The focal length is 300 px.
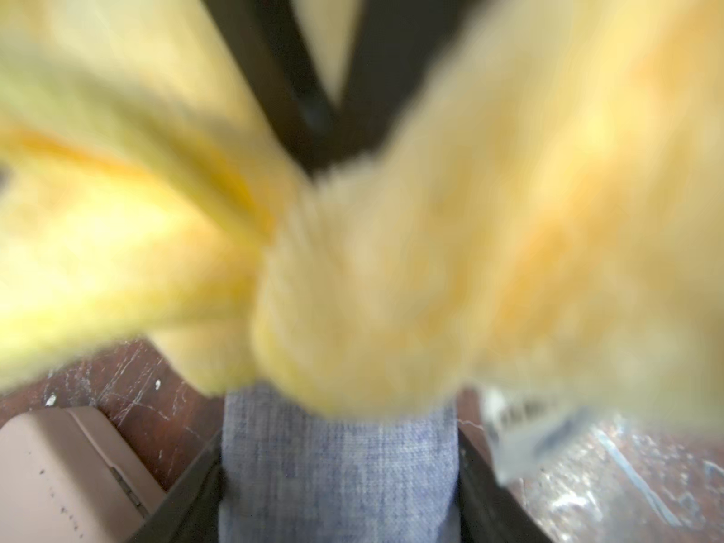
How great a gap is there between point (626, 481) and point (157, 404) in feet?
0.547

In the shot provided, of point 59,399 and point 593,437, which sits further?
point 59,399

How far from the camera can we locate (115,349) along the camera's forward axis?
13.8cm

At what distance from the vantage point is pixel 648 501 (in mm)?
88

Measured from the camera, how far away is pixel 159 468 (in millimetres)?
120

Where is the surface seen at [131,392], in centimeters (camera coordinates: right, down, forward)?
(-10.5, 5.1, 13.1)

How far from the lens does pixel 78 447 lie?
0.353 feet

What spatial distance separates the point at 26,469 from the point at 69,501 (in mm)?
23

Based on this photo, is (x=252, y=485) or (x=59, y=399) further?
(x=59, y=399)

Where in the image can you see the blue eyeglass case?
(336, 470)

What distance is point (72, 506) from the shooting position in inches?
3.65

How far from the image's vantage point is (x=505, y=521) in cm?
7.0

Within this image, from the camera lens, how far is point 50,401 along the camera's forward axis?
14.0 centimetres

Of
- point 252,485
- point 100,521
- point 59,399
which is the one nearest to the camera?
point 252,485

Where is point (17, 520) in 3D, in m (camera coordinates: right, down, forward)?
(-0.117, 0.079, 0.095)

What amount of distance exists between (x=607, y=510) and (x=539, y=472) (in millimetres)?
17

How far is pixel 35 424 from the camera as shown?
0.106 meters
